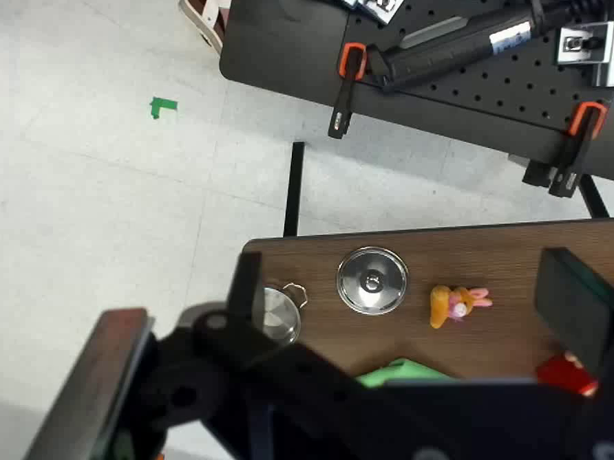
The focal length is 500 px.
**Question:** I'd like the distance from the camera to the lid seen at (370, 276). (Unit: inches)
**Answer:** ~27.2in.

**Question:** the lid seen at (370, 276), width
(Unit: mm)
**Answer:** ~95mm.

